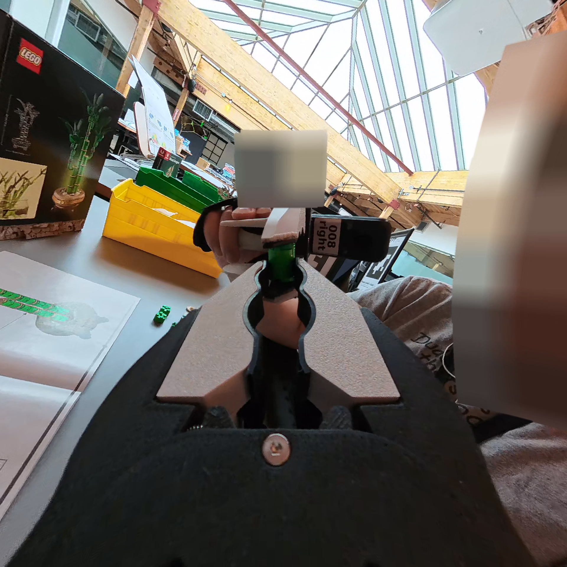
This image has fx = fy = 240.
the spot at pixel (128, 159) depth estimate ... 126.0 centimeters
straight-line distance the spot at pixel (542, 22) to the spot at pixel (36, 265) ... 265.7 centimeters
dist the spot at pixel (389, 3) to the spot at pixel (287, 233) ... 660.7 centimeters
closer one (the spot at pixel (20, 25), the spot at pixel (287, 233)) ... the spot at pixel (287, 233)
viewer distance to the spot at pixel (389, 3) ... 417.1 centimeters
